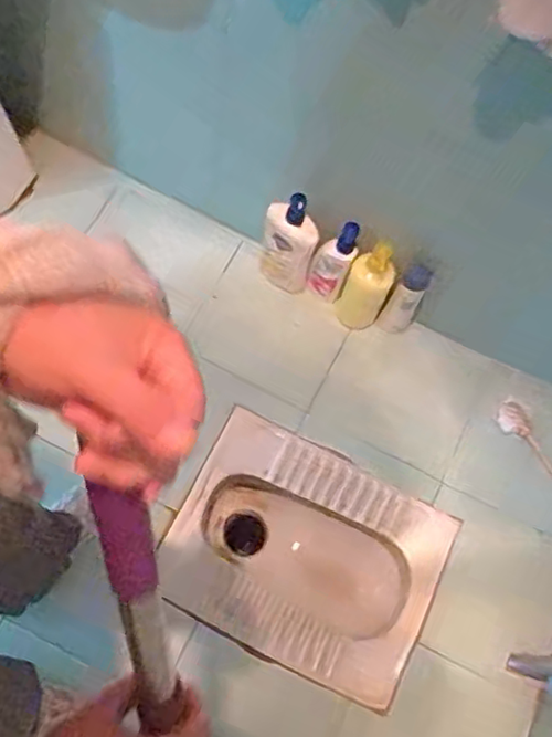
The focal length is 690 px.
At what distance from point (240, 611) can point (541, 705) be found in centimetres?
53.5

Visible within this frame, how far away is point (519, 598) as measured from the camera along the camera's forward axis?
1226 mm

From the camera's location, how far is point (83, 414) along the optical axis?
0.956 feet

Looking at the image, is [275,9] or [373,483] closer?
[275,9]

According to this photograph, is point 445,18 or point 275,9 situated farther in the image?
point 275,9

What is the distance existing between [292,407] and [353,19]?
2.271 ft

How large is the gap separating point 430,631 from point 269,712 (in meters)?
0.327

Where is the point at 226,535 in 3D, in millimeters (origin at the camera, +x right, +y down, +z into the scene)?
(-101, 342, 1395)

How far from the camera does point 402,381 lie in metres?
1.392

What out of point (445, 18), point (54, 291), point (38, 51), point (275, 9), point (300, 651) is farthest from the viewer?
point (38, 51)

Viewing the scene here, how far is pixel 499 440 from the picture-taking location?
134.3cm

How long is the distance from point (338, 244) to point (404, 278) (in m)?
0.141

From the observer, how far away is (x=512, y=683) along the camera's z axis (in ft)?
3.878

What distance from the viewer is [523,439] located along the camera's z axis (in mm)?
1334

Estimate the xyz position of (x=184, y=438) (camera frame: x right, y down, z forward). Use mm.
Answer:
(-37, 28, 278)

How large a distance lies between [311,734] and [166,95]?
1.202 m

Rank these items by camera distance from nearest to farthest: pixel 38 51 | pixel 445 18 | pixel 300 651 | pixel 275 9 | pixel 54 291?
pixel 54 291 < pixel 445 18 < pixel 275 9 < pixel 300 651 < pixel 38 51

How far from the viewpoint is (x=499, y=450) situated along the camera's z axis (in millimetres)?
1336

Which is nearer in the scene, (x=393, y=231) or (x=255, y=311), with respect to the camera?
(x=393, y=231)

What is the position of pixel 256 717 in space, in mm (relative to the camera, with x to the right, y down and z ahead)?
(-35, 631, 1219)

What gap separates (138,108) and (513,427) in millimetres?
963

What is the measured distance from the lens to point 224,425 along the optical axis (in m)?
1.344

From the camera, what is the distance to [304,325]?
1.424 metres
